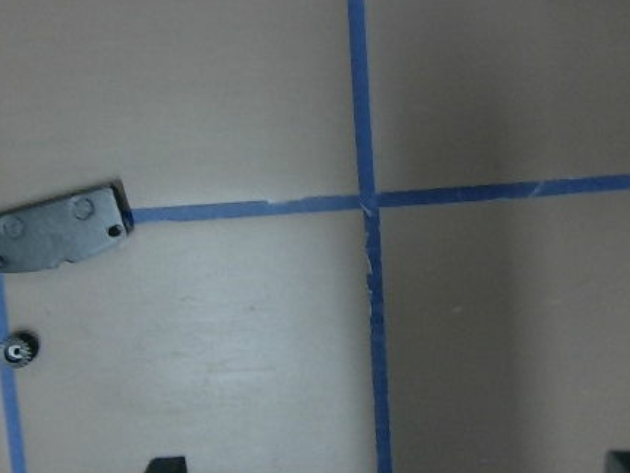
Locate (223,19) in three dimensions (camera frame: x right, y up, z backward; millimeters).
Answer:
(-49, 116, -363)

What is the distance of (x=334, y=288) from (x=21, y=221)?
0.582 feet

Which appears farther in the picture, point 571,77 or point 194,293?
point 194,293

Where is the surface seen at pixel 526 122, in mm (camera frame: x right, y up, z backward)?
(115, 62, -365)

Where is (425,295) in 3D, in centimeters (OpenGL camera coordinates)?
(6.2, -3.4, -38.4)

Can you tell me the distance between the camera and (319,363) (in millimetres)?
393

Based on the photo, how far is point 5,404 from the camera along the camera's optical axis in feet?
1.33

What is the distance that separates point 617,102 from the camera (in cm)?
36.1

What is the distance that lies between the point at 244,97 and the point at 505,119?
14.3 cm

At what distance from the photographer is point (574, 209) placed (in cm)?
37.2

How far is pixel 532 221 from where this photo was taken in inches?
14.72

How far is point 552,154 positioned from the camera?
0.37 m

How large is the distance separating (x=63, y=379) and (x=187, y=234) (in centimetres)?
11.3

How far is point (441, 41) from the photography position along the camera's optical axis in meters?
0.36

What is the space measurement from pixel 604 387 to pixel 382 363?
0.13 meters

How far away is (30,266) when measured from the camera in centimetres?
38.8

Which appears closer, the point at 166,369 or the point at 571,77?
the point at 571,77

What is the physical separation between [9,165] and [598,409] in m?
0.36

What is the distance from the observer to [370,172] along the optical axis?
0.37 m

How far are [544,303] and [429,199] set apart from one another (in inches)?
3.50

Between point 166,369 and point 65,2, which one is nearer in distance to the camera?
point 65,2
